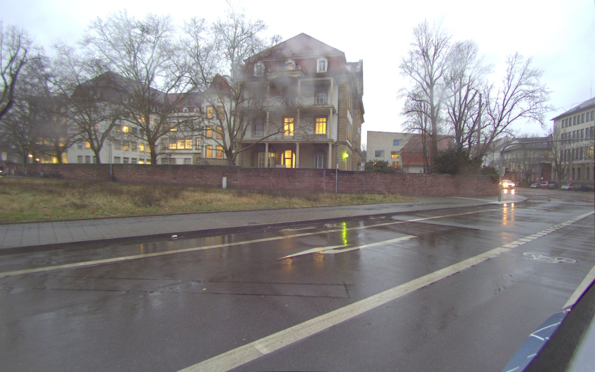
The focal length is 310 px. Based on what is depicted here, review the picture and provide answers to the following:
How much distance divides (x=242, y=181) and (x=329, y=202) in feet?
56.5

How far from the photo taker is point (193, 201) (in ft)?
44.5

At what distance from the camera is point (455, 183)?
107 ft

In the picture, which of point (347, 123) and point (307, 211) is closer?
point (307, 211)

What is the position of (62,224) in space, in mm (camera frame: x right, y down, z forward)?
(-6362, 1119, 8479)

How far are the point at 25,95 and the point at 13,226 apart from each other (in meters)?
40.7

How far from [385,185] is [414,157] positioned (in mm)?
41252

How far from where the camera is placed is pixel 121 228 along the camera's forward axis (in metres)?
8.27

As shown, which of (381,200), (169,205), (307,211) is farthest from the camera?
(381,200)

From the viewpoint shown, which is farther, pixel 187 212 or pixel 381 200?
pixel 381 200

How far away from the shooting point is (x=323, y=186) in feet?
101

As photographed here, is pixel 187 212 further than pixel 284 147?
No

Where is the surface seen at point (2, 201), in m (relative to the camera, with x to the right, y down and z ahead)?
(-9.97, 0.63, 10.52)

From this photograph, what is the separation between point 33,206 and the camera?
1008 cm

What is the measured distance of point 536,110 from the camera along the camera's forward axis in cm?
3165

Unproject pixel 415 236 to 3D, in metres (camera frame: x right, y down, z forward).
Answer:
(3.45, 1.47, 8.70)

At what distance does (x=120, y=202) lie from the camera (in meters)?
11.9

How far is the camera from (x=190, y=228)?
877 cm

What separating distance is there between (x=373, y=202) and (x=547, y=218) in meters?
8.24

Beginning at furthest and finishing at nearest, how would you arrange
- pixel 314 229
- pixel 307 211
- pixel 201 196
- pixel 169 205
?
pixel 201 196
pixel 307 211
pixel 169 205
pixel 314 229

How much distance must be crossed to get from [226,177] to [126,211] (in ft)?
75.0

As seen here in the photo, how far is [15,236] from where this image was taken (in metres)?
6.97

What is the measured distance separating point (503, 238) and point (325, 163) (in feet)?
116
